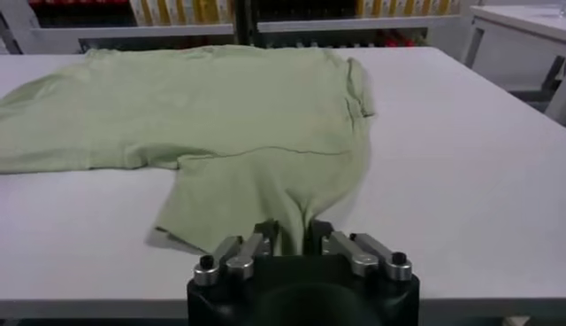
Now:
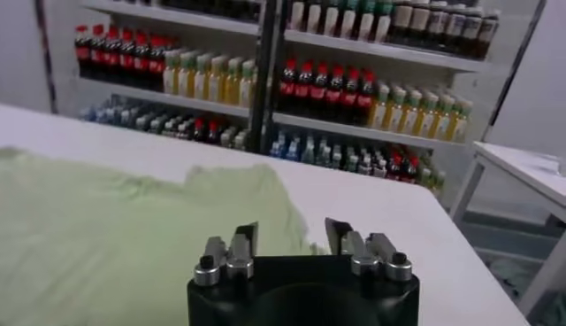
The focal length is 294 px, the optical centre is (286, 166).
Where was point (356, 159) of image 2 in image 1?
hidden
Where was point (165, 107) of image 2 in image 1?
[142, 44]
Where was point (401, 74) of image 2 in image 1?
out of view
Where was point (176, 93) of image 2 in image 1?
[150, 23]
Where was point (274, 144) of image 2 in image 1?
hidden
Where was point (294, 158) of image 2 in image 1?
hidden
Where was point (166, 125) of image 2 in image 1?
hidden
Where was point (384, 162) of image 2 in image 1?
hidden
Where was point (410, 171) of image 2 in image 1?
hidden
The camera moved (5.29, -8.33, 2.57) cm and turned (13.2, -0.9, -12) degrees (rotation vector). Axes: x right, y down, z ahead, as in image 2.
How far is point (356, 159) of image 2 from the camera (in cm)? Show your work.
Same point in image 1: hidden, so can't triangulate
Depth by eye: about 137.5 cm
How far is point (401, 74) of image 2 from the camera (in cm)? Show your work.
Same point in image 1: out of view, so can't triangulate
Depth by eye: about 153.3 cm
